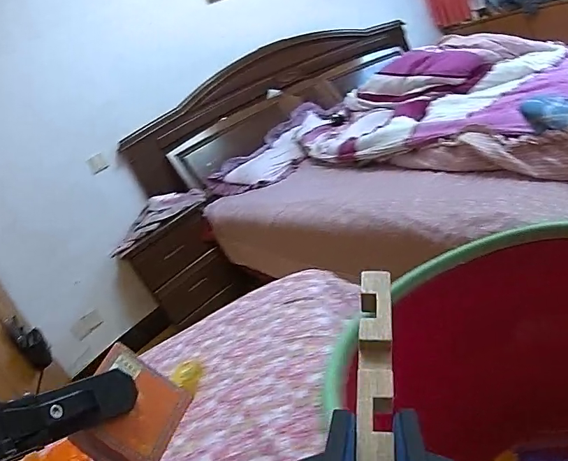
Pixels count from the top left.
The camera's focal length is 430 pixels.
[request] How far is the green-rimmed red bin at 543,332 from where the picture was taken, in cm?
[reply] 31
[request] How far is the notched wooden block at 375,381 from where the picture was taken, in cm?
[reply] 12
[request] How far is point 163,214 from where the picture was taken, in cm?
[reply] 202
[request] How far is point 42,98 from where the picture was taken, in cm?
[reply] 198
[request] How far is point 404,198 from where the picture was taken, in cm?
[reply] 92
[request] How far is point 348,70 from where the picture was taken, in cm?
[reply] 270
[request] Work out which of point 157,232 and point 358,48 is closer to the camera.
[reply] point 157,232
